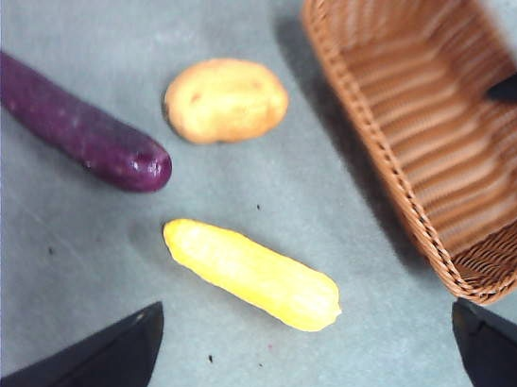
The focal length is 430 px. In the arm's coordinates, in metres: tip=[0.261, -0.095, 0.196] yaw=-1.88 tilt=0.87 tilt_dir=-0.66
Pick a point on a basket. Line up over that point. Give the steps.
Basket: pixel (492, 195)
Where the gripper would land: (208, 378)
Offset right in the image ≈ 0.268 m
Offset up in the image ≈ 0.184 m
Image right, in the arm's axes = (cos(yaw), sin(yaw)) = (cos(-1.88), sin(-1.88)) = (-0.304, -0.953)
Image up, in the arm's axes = (-sin(yaw), cos(yaw)) = (0.953, -0.304)
Move = offset right × image right + offset up × image up = 0.268 × (-0.304, -0.953) + 0.184 × (0.953, -0.304) = (0.094, -0.311) m
New position = tip + move = (0.261, -0.095) + (0.094, -0.311) = (0.355, -0.406) m
Distance to move = √(0.094² + (-0.311)²) = 0.325 m
Already lined up (within 0.02 m)? 0.325 ≥ 0.02, so no
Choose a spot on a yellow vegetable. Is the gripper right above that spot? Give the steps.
Yellow vegetable: pixel (295, 293)
Where the gripper would land: (208, 378)
Offset right in the image ≈ 0.047 m
Offset up in the image ≈ 0.052 m
Image right, in the arm's axes = (cos(yaw), sin(yaw)) = (cos(-1.88), sin(-1.88)) = (-0.304, -0.953)
Image up, in the arm's axes = (-sin(yaw), cos(yaw)) = (0.953, -0.304)
Move = offset right × image right + offset up × image up = 0.047 × (-0.304, -0.953) + 0.052 × (0.953, -0.304) = (0.035, -0.061) m
New position = tip + move = (0.261, -0.095) + (0.035, -0.061) = (0.296, -0.156) m
Distance to move = √(0.035² + (-0.061)²) = 0.070 m
Lined up (within 0.02 m)? 0.070 ≥ 0.02, so no
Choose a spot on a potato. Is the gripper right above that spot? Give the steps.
Potato: pixel (223, 99)
Where the gripper would land: (208, 378)
Offset right in the image ≈ -0.017 m (measured parallel to the ground, though from here the point appears right of the landing spot)
Offset up in the image ≈ 0.184 m
Image right, in the arm's axes = (cos(yaw), sin(yaw)) = (cos(-1.88), sin(-1.88)) = (-0.304, -0.953)
Image up, in the arm's axes = (-sin(yaw), cos(yaw)) = (0.953, -0.304)
Move = offset right × image right + offset up × image up = -0.017 × (-0.304, -0.953) + 0.184 × (0.953, -0.304) = (0.181, -0.040) m
New position = tip + move = (0.261, -0.095) + (0.181, -0.040) = (0.442, -0.135) m
Distance to move = √(0.181² + (-0.040)²) = 0.185 m
Lined up (within 0.02 m)? 0.185 ≥ 0.02, so no
